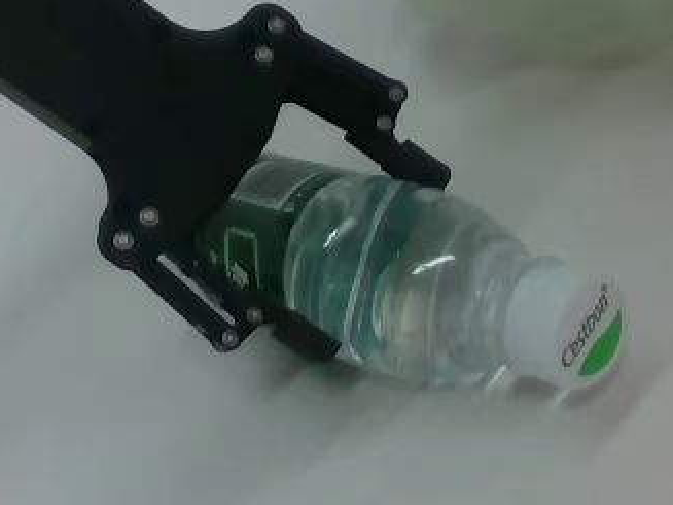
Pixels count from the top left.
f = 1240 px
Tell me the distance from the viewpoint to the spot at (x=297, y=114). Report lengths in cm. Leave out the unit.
55.2

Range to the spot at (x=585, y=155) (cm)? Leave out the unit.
43.2

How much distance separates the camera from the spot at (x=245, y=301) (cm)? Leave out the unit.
36.3

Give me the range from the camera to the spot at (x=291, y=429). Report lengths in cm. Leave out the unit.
40.6

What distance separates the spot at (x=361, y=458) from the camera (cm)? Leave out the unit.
38.0

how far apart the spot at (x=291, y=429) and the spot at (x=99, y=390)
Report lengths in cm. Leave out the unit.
10.5

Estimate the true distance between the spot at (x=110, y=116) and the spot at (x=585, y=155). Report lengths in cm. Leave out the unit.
17.3

